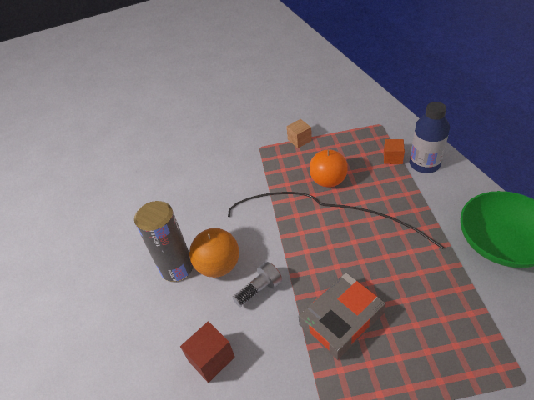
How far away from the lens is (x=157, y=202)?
62.1 centimetres

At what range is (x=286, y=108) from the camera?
959 mm

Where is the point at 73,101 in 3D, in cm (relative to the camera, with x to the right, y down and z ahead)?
(-45.9, -23.5, 106.7)

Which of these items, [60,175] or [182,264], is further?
[60,175]

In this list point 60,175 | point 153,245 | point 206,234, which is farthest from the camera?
point 60,175

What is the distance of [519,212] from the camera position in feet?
2.268

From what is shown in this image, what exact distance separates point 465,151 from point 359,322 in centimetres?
152.6

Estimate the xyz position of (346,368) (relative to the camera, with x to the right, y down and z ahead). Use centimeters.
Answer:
(10.2, 21.5, 57.2)

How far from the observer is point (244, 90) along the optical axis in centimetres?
102.3

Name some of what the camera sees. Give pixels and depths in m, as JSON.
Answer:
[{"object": "bowl", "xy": [501, 227], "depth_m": 0.689}, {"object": "block", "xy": [208, 351], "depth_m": 0.558}]

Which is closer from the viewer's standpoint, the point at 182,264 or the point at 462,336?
the point at 462,336

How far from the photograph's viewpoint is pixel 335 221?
2.416 feet

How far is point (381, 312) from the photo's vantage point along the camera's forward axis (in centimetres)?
60.8

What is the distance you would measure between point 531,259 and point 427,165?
221 millimetres

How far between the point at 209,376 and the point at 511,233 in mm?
490

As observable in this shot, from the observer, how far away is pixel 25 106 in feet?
3.525

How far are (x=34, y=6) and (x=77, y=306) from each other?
2459 mm

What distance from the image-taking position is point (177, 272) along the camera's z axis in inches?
26.40
